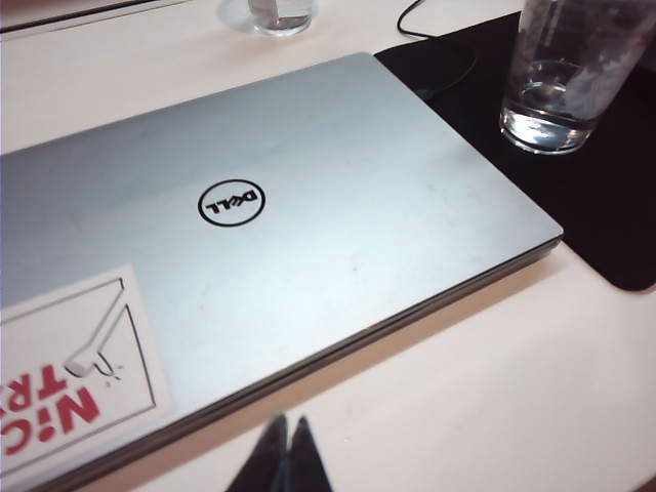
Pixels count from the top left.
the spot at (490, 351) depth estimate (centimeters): 24.4
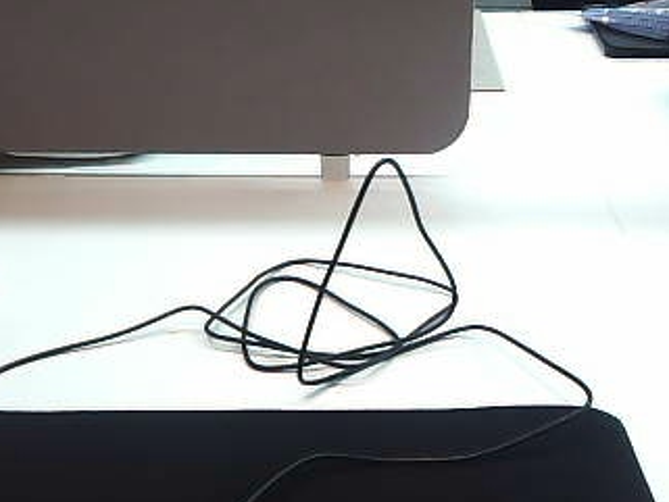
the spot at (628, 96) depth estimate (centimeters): 94.7
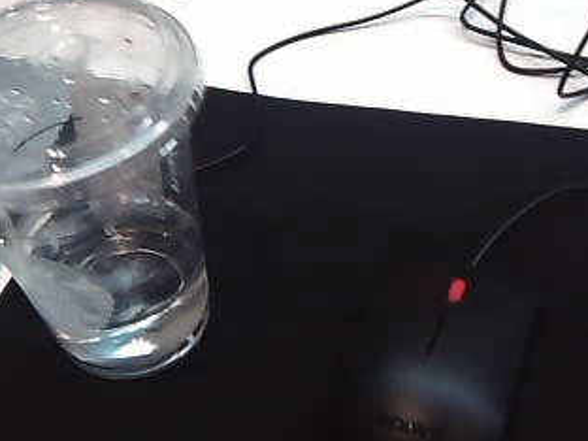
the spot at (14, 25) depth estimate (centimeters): 29.2
